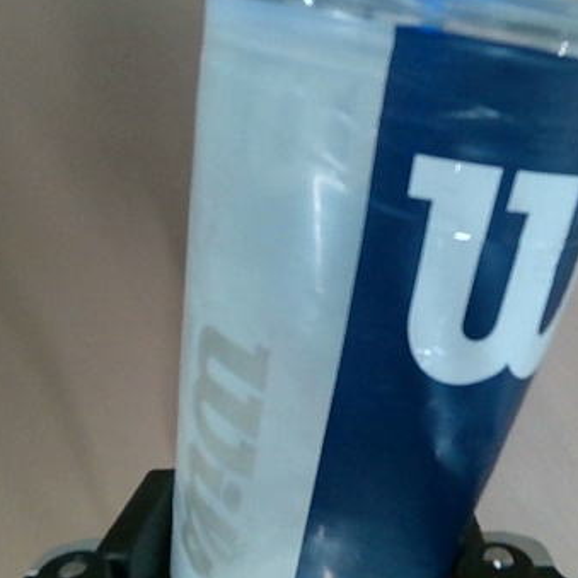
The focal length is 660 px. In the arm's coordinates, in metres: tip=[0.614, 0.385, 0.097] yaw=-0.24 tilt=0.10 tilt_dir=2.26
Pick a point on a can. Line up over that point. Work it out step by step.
Can: pixel (416, 132)
Going straight down, the gripper lands at: (303, 495)
Gap right in the picture ~ 0.026 m
Gap up in the picture ~ 0.079 m
Picture right, in the arm's axes = (cos(yaw), sin(yaw)) = (cos(-0.24), sin(-0.24)) = (0.971, -0.238)
Picture up, in the arm's axes = (-sin(yaw), cos(yaw)) = (0.238, 0.971)
Move = gap right * picture right + gap up * picture up = 0.026 * (0.971, -0.238) + 0.079 * (0.238, 0.971) = (0.044, 0.071) m
Target = tip + move = (0.614, 0.385) + (0.044, 0.071) = (0.658, 0.456) m
Length of the move = sqrt(0.044**2 + 0.071**2) = 0.084 m
Lined up already (within 0.02 m)? 0.084 >= 0.02, so no
